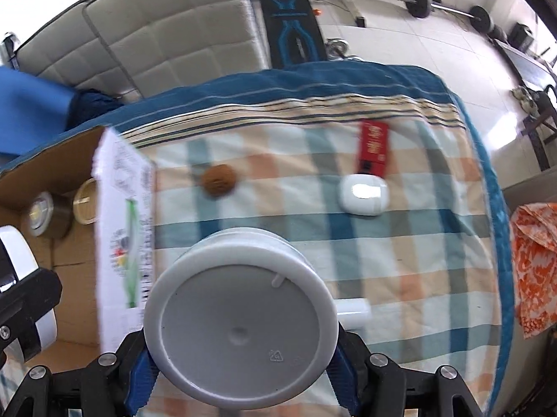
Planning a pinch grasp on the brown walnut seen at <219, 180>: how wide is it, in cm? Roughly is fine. 4 centimeters
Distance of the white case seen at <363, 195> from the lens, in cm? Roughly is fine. 24 centimeters
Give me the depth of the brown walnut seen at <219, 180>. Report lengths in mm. 276 millimeters
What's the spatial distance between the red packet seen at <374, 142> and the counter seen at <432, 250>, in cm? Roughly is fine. 14 centimeters
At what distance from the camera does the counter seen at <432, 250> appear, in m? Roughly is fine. 0.23 meters
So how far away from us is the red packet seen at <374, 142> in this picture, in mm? 251 millimeters
